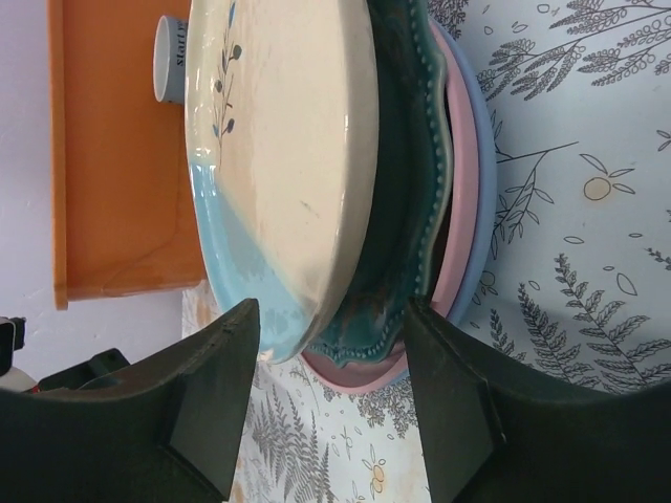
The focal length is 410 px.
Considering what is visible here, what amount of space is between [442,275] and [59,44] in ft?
1.22

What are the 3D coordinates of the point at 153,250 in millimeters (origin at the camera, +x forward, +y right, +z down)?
(421, -187, -5)

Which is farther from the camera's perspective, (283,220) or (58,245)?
(58,245)

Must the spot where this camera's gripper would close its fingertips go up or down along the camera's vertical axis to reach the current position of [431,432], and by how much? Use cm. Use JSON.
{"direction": "down", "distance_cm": 2.7}

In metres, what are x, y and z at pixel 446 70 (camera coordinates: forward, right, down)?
(0.132, 0.036, -0.060)

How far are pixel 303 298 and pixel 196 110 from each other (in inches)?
6.63

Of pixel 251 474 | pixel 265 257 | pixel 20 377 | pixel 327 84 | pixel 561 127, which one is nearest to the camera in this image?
pixel 327 84

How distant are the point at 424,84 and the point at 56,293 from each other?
390 millimetres

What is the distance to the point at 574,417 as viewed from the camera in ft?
0.15

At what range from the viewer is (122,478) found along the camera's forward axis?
0.196ft

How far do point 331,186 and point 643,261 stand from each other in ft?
0.33

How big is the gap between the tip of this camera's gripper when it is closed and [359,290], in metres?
0.05

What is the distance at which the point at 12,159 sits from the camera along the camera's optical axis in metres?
0.57

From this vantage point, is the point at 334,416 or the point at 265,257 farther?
the point at 334,416

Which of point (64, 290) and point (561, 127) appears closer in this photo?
point (561, 127)

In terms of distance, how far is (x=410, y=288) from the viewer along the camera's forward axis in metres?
0.15

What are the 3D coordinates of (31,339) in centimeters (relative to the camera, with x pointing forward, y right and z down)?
(61.6, -46.0, 12.6)

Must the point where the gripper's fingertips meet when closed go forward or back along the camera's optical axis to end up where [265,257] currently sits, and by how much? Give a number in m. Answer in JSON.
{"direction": "forward", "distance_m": 0.043}

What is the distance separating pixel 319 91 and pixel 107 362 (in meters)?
0.29

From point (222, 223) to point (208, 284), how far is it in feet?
1.06

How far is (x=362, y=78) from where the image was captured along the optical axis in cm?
11.5

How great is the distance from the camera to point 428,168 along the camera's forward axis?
0.459ft

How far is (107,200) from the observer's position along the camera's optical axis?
0.38 metres

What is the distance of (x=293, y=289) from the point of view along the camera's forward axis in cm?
16.9

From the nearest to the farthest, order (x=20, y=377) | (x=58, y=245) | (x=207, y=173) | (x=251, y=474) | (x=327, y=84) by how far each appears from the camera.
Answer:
(x=327, y=84), (x=207, y=173), (x=20, y=377), (x=58, y=245), (x=251, y=474)

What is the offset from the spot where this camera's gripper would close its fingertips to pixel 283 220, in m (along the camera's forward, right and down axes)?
(0.019, -0.020, -0.034)

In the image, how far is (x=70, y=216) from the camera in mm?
366
